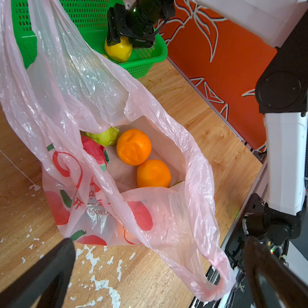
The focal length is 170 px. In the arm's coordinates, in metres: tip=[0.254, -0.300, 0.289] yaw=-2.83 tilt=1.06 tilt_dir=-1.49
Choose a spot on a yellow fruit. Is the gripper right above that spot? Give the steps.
Yellow fruit: pixel (118, 49)
Spot straight below the gripper: (99, 257)
Error right in the picture ≈ -0.034 m, after correcting for the viewing angle (in raw pixels, the point is right of the landing spot)
Error up in the picture ≈ 0.408 m
Picture right, in the arm's axes = (cos(yaw), sin(yaw)) = (cos(-2.83), sin(-2.83)) = (-0.952, -0.307)
Picture up, in the arm's axes = (-sin(yaw), cos(yaw)) = (0.307, -0.952)
Move = error right * picture right + error up * picture up = -0.034 * (-0.952, -0.307) + 0.408 * (0.307, -0.952) = (0.158, -0.378) m
Target = tip + move = (0.254, -0.300) + (0.158, -0.378) = (0.412, -0.678) m
Distance to move = sqrt(0.158^2 + (-0.378)^2) = 0.410 m
Lined up (within 0.02 m)? 0.410 >= 0.02, so no
